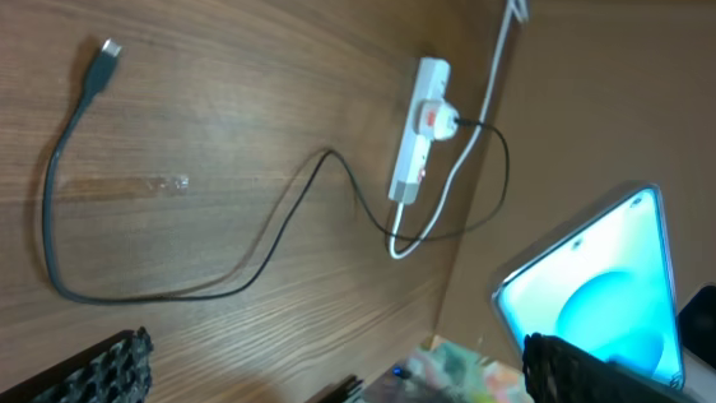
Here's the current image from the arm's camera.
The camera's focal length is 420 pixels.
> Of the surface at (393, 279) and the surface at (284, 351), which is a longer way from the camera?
the surface at (393, 279)
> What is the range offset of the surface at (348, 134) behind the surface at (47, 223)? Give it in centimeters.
23.3 cm
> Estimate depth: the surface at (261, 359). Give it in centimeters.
45.9 cm
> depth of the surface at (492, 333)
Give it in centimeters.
95.9 cm
